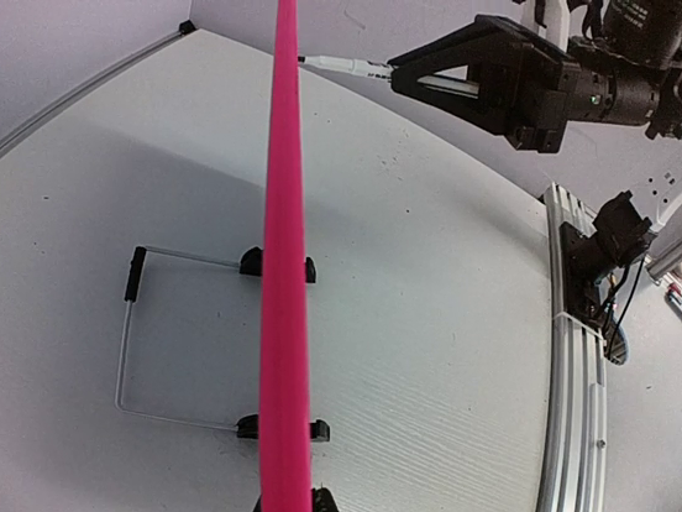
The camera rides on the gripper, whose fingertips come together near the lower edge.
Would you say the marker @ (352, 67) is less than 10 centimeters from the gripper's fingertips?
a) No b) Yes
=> a
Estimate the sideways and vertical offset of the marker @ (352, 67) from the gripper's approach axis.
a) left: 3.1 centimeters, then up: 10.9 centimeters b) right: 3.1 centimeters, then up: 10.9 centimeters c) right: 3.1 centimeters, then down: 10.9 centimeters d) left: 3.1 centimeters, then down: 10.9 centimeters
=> b
